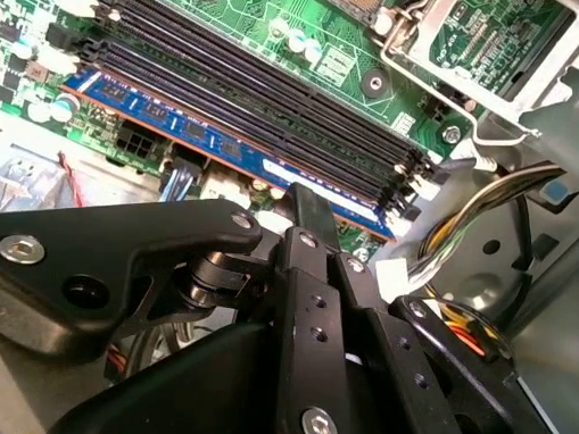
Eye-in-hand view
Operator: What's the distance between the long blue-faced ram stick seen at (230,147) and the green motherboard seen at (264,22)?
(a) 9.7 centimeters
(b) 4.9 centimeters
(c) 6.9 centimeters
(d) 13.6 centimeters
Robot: (b)
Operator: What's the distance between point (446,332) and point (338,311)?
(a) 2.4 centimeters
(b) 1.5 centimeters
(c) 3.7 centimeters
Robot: (c)
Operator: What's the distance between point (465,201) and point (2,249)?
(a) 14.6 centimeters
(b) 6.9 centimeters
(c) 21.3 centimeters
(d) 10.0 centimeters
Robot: (c)
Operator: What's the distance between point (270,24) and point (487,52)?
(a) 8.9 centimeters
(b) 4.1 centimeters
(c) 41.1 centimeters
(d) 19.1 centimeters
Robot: (a)
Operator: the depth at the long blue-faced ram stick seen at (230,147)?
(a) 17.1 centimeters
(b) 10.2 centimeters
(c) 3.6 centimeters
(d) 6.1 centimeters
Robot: (a)
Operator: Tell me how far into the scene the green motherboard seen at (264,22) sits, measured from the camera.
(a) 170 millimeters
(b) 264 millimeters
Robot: (a)
